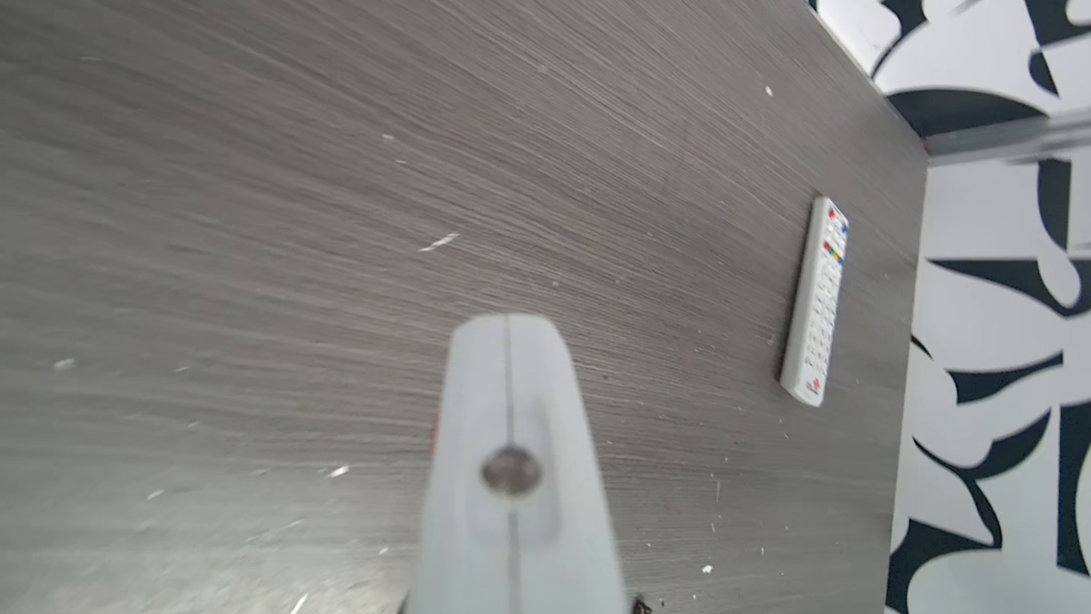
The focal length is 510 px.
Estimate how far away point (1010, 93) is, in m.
0.608
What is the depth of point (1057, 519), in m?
0.563
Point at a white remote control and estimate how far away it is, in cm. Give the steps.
Location: (823, 261)
Opposite edges: (800, 400), (830, 201)
Apparent size = √((830 - 800)² + (400 - 201)²) = 201 px
True size ≈ 18.3 cm
Depth = focal length · true size / apparent size = 510 · 18.3 / 201 = 46.4 cm
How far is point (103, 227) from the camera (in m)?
0.194
